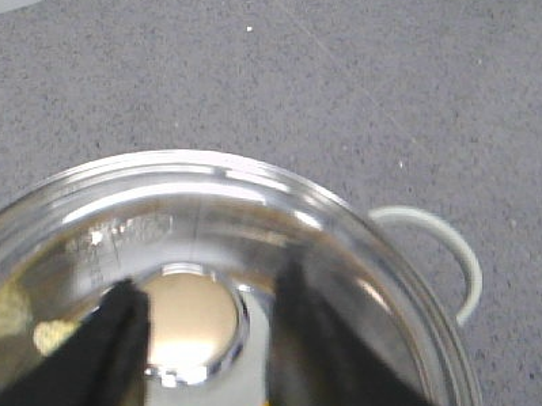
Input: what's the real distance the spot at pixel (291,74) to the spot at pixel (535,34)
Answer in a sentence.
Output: The distance from the spot at pixel (291,74) to the spot at pixel (535,34) is 23.5 centimetres.
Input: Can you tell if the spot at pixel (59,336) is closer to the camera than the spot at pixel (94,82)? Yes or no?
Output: Yes
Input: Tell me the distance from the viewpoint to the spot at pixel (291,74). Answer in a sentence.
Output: The picture puts the spot at pixel (291,74) at a depth of 58.0 centimetres.
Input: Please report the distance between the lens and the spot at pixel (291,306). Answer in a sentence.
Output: The distance between the lens and the spot at pixel (291,306) is 11.9 centimetres.
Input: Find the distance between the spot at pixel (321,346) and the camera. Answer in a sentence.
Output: Measured from the camera, the spot at pixel (321,346) is 10.2 centimetres away.
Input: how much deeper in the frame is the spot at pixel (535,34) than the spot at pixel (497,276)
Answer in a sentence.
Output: The spot at pixel (535,34) sits deeper in the scene than the spot at pixel (497,276), by 15.6 centimetres.
